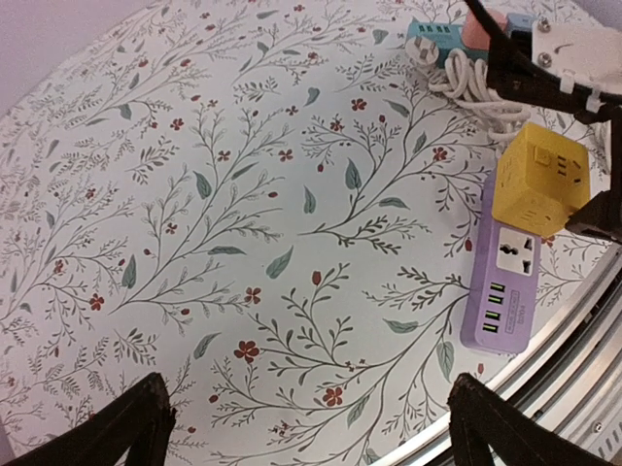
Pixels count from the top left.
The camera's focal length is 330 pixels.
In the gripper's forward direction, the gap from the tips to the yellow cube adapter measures 121 millimeters.
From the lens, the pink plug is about 284 millimeters away.
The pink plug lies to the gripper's right.
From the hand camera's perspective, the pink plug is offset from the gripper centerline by 152 millimeters up.
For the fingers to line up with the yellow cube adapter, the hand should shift 157 millimeters to the right.
